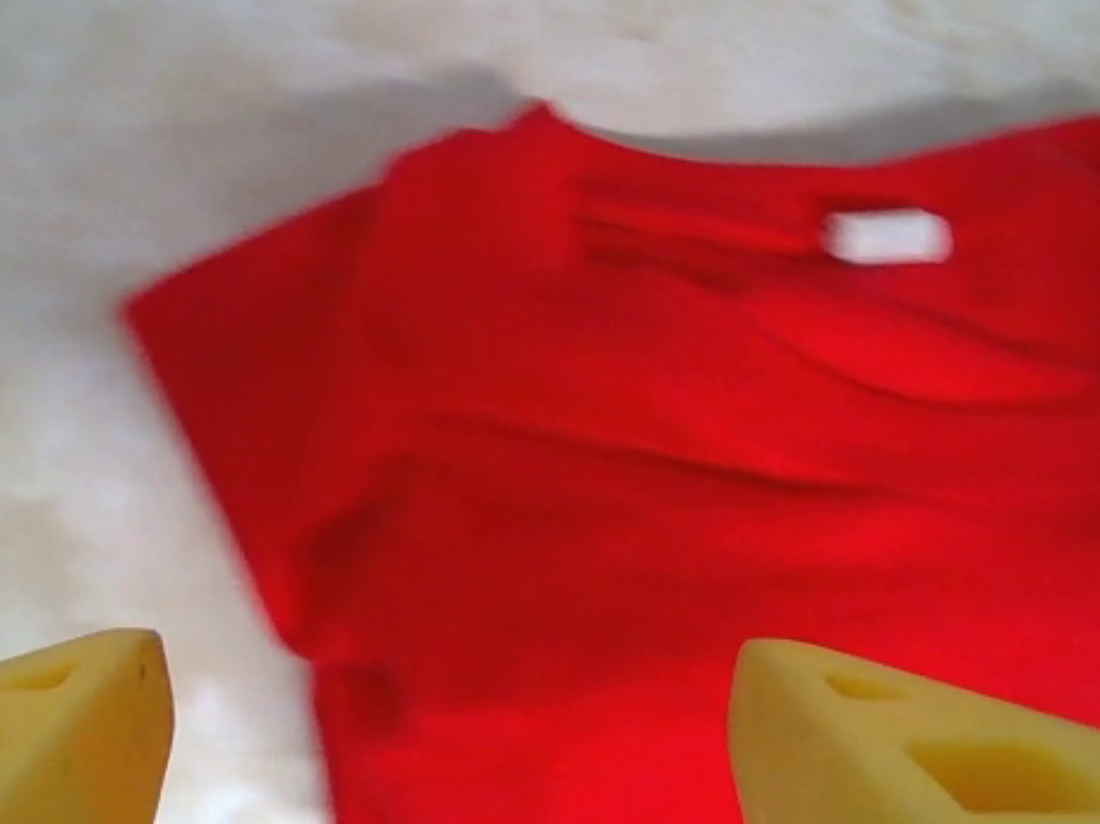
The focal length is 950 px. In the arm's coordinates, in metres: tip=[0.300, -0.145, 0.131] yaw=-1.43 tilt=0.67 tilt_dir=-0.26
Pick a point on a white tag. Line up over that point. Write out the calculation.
White tag: at (885, 233)
Where the gripper would land: (310, 585)
Offset right in the image ≈ 0.128 m
Offset up in the image ≈ 0.077 m
Image right, in the arm's axes = (cos(yaw), sin(yaw)) = (cos(-1.43), sin(-1.43)) = (0.140, -0.990)
Image up, in the arm's axes = (-sin(yaw), cos(yaw)) = (0.990, 0.140)
Move = offset right × image right + offset up × image up = 0.128 × (0.140, -0.990) + 0.077 × (0.990, 0.140) = (0.094, -0.116) m
New position = tip + move = (0.300, -0.145) + (0.094, -0.116) = (0.394, -0.261) m
Distance to move = √(0.094² + (-0.116)²) = 0.149 m
Already lined up (within 0.02 m)? 0.149 ≥ 0.02, so no
